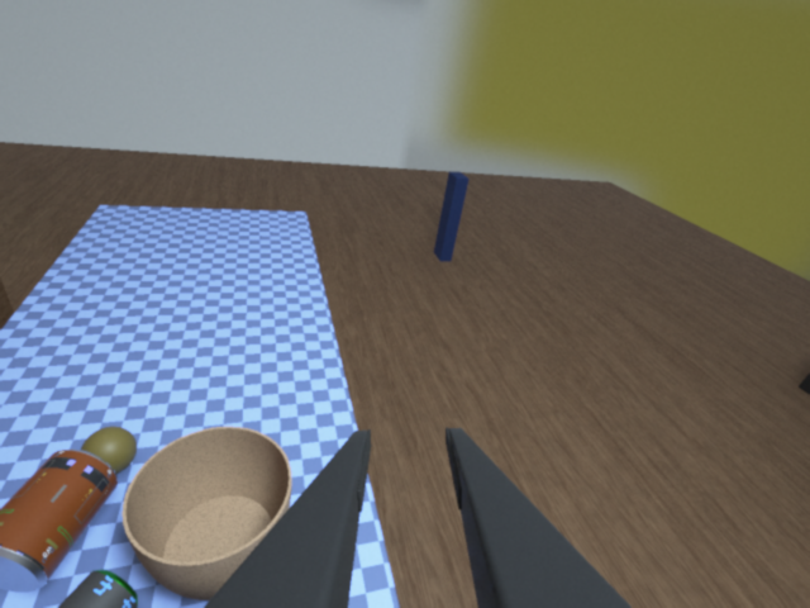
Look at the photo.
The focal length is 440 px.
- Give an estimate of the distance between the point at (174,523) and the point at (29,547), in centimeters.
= 12
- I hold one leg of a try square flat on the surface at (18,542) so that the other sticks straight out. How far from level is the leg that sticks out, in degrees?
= 63
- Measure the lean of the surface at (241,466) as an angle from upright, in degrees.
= 11
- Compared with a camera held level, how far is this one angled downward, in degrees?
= 32
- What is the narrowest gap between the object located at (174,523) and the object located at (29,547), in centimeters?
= 6
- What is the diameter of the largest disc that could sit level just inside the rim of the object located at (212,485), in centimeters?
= 14
